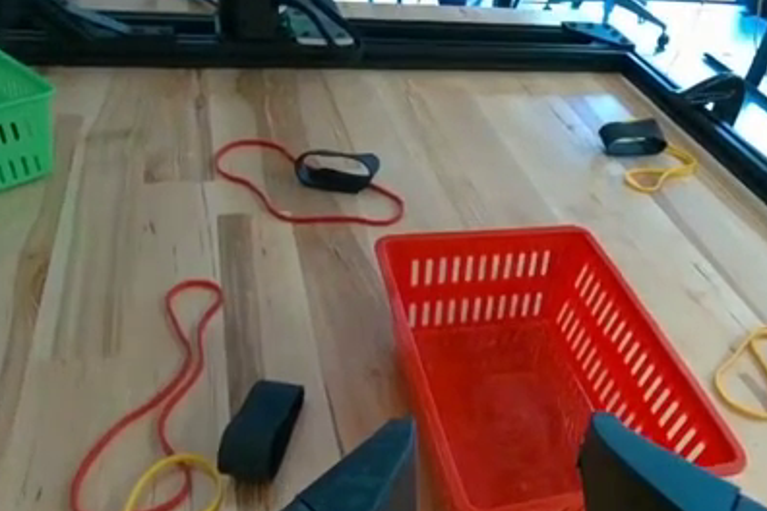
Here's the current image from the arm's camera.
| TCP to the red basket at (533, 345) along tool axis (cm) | 22 |
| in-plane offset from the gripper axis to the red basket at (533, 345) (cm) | right: 3, then down: 7 |
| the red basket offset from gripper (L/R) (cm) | right: 3 |
